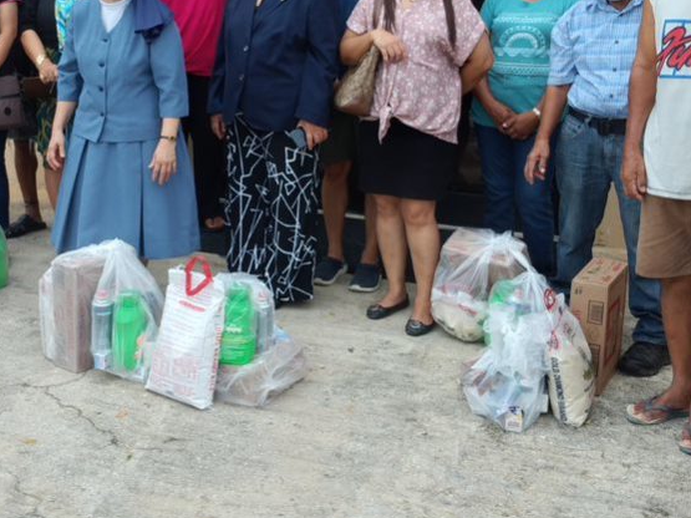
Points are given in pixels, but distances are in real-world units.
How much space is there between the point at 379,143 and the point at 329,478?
159 cm

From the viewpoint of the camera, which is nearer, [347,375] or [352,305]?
[347,375]

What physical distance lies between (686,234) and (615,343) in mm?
650

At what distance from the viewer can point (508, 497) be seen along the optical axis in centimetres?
313

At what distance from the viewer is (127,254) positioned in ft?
12.4

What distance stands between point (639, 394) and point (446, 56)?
5.01 ft

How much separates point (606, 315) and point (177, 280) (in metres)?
1.61

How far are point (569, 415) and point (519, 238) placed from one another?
39.7 inches

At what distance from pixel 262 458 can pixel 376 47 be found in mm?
1792

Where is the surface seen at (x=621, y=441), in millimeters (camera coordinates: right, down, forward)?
(939, 619, 3518)

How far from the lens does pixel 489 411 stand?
357 centimetres

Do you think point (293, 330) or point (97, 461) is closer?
point (97, 461)

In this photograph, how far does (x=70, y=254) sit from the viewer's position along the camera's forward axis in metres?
3.79

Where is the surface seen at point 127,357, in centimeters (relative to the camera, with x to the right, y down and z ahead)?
(-84, 38, 371)

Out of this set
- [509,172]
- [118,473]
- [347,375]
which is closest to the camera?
[118,473]

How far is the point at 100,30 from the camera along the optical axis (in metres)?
4.02

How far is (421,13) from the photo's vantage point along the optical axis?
400 cm

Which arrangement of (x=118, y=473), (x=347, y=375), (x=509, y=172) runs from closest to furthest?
(x=118, y=473)
(x=347, y=375)
(x=509, y=172)

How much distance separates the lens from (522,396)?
3.53m

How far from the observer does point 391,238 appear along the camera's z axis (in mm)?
4420

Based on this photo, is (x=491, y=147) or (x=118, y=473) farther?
(x=491, y=147)

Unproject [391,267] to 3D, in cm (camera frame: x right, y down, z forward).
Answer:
(21, 3, 450)

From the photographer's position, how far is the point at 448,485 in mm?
3179
